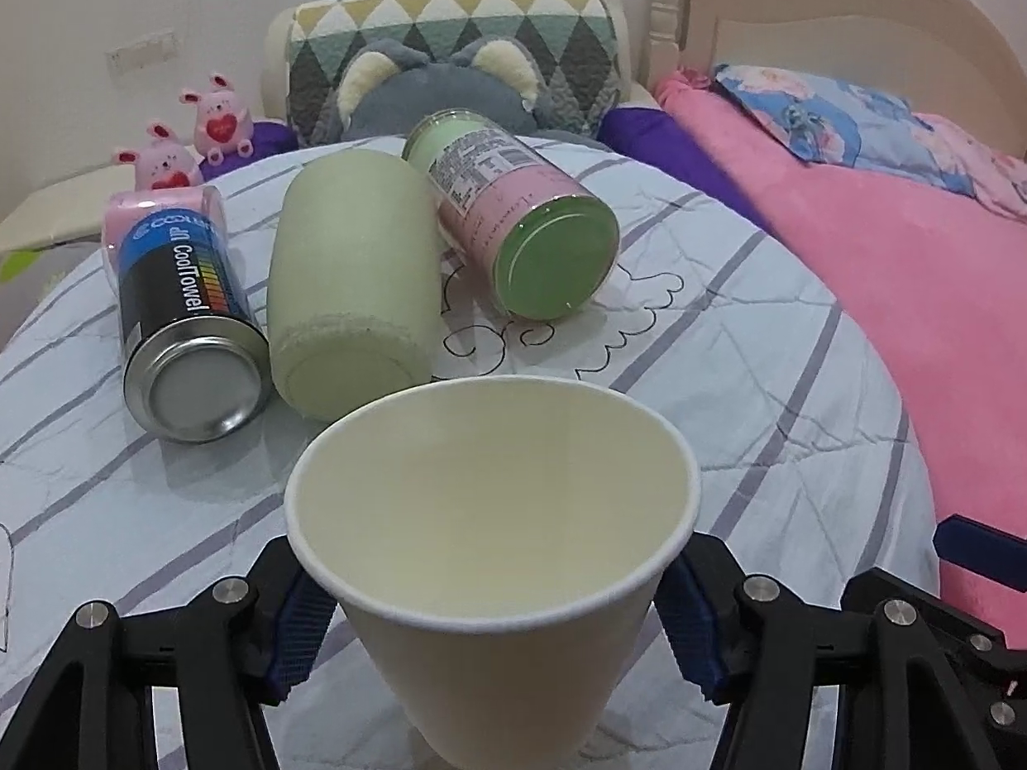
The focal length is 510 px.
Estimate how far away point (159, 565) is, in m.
0.15
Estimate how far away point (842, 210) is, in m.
0.62
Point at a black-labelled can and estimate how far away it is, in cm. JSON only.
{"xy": [193, 344], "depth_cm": 15.9}
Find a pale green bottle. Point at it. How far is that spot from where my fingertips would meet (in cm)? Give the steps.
Where the fingertips would meet: at (490, 489), depth ≈ 13.1 cm
Pale green bottle: at (353, 276), depth ≈ 17.1 cm
Ahead = object depth - fingertip depth = 17.1 - 13.1 = 4.0 cm
Right of the fingertips ≈ -4.7 cm
Down from the fingertips ≈ -6.2 cm
Total distance = √(ahead² + right² + down²) = √(4.0² + (-4.7)² + (-6.2)²) = 8.7 cm
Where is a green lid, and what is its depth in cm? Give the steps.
Location: (555, 258)
Edges: (512, 312), (601, 202)
Size in pixels = √((601 - 512)² + (312 - 202)²) = 141 px
True size ≈ 6.1 cm
Distance = focal length · true size / size in pixels = 510 · 6.1 / 141 = 22.1 cm
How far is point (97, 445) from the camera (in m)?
0.18
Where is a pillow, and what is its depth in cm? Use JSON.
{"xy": [826, 120], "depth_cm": 76.7}
